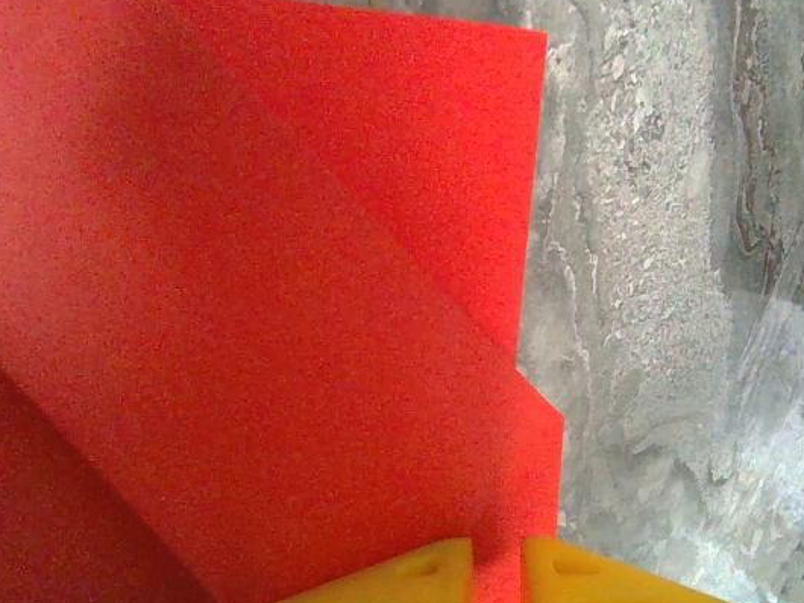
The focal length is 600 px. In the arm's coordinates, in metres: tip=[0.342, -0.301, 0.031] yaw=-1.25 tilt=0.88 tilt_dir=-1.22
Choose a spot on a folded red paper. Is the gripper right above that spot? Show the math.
Folded red paper: at (266, 315)
Spot straight below the gripper: (481, 562)
Gap right in the picture ≈ -0.025 m
Gap up in the picture ≈ 0.048 m
Picture right, in the arm's axes = (cos(yaw), sin(yaw)) = (cos(-1.25), sin(-1.25)) = (0.315, -0.949)
Picture up, in the arm's axes = (-sin(yaw), cos(yaw)) = (0.949, 0.315)
Move = gap right * picture right + gap up * picture up = -0.025 * (0.315, -0.949) + 0.048 * (0.949, 0.315) = (0.038, 0.039) m
Target = tip + move = (0.342, -0.301) + (0.038, 0.039) = (0.380, -0.262) m
Length of the move = sqrt(0.038^2 + 0.039^2) = 0.054 m
Lined up (within 0.02 m)? 0.054 >= 0.02, so no
